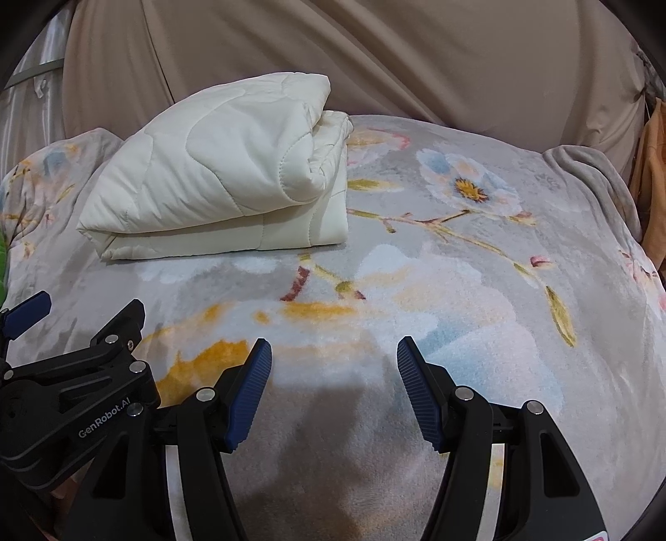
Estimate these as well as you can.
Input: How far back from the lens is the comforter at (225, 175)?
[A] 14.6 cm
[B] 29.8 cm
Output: [A] 14.6 cm
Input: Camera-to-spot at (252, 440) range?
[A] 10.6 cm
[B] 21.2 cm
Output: [A] 10.6 cm
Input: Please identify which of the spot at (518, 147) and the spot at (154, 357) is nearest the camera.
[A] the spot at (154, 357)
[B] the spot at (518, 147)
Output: [A] the spot at (154, 357)
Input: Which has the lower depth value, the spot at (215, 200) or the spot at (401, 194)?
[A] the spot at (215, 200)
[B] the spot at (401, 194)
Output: [A] the spot at (215, 200)
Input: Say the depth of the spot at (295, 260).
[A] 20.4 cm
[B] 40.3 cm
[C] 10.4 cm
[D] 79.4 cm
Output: [A] 20.4 cm
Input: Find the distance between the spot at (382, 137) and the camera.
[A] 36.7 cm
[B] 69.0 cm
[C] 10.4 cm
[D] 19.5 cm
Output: [A] 36.7 cm
